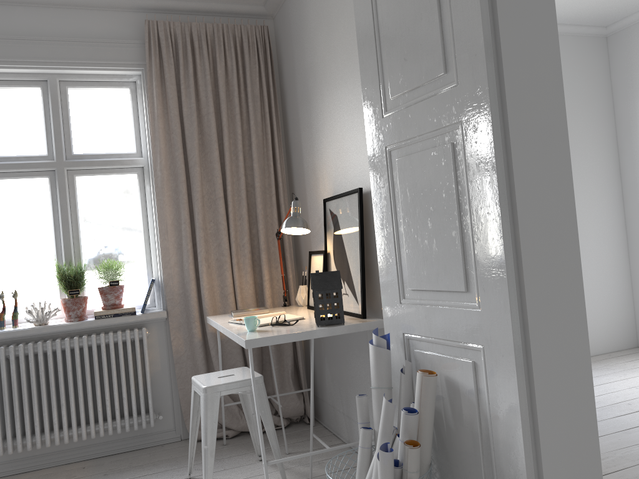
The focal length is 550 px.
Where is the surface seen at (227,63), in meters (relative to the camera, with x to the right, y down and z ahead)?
(-0.60, -1.14, 3.63)

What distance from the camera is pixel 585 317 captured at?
1732 mm

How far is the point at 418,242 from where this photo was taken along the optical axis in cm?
200

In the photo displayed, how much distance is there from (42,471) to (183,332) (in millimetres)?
1087

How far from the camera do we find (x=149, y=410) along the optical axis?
332cm

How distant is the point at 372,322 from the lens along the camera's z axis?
247 centimetres

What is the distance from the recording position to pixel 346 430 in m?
3.17

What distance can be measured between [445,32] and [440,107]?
239 mm

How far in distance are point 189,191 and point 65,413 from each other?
58.8 inches

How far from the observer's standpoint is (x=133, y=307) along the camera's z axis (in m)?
3.35

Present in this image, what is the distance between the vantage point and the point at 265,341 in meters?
2.31

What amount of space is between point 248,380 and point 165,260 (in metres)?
1.12

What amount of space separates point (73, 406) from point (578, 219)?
4.05 meters

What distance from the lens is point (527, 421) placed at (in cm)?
165

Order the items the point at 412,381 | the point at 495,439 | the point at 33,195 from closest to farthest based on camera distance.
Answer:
the point at 495,439
the point at 412,381
the point at 33,195

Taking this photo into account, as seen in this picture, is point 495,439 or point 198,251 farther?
point 198,251

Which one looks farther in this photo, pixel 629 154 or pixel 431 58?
pixel 629 154

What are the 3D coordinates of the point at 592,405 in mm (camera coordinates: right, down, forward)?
(851, 524, 1725)

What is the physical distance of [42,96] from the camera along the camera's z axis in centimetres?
341

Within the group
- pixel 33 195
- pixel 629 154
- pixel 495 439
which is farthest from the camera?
pixel 629 154

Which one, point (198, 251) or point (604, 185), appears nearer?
point (198, 251)

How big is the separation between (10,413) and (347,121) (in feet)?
8.11

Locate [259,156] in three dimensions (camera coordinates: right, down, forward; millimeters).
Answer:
(-390, -529, 3623)
